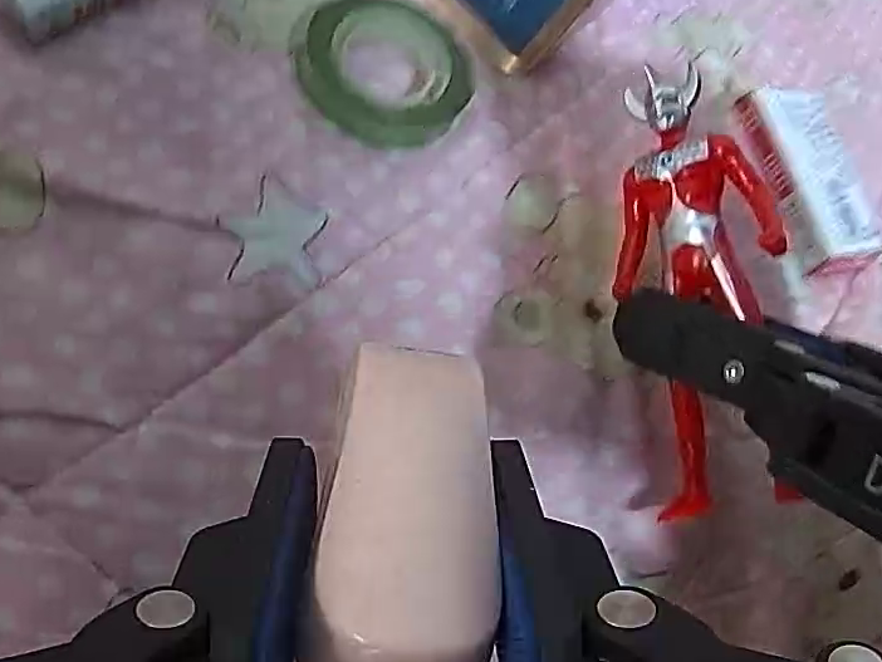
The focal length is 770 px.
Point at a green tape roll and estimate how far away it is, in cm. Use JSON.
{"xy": [354, 20], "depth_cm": 21.5}
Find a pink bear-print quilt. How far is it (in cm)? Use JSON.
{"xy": [5, 309], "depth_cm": 14.8}
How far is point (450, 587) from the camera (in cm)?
8.6
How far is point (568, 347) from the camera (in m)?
0.195
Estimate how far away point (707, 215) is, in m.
0.183
